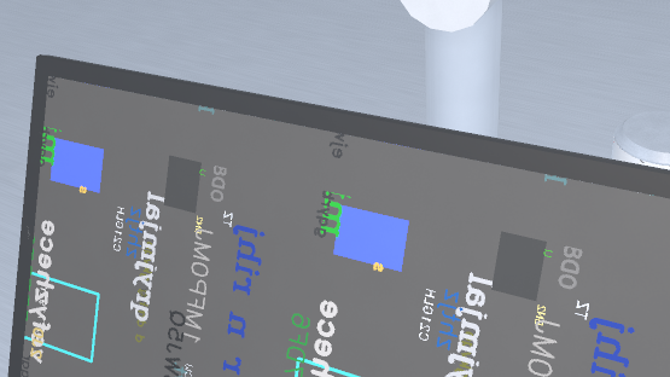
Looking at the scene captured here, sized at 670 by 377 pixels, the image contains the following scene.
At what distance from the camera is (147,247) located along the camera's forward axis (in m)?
0.381

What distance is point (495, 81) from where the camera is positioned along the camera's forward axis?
0.543 meters

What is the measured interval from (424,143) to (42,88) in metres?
0.193

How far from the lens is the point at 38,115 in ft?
1.323

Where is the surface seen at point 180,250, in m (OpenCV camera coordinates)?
(-0.068, 0.027, 0.373)

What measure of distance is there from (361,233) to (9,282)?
349 mm

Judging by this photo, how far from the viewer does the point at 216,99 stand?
14.07 inches

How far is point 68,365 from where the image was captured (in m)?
0.409

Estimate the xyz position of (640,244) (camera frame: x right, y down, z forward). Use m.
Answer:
(0.106, 0.019, 0.285)

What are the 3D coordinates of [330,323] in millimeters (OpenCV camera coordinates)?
(-2, 55, 343)

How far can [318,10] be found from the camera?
972 millimetres

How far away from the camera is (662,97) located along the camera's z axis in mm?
739

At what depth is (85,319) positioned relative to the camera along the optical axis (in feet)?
1.318

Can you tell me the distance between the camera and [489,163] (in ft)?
1.005
